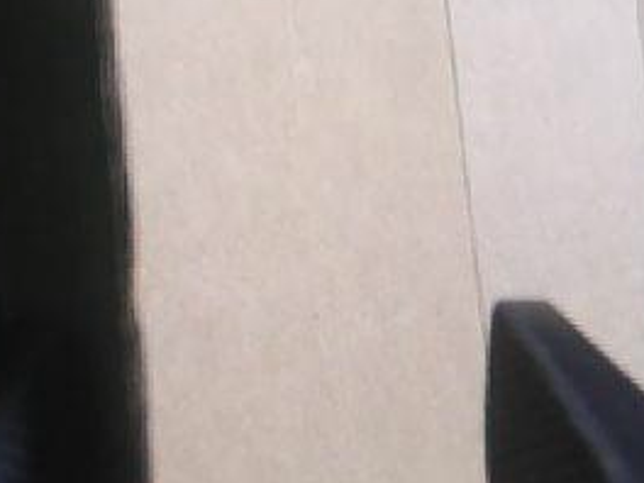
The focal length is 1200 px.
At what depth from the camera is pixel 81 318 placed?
0.123m

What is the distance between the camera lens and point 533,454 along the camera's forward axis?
0.344 ft

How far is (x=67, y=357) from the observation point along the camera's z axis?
4.48 inches

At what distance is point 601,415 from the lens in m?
0.095
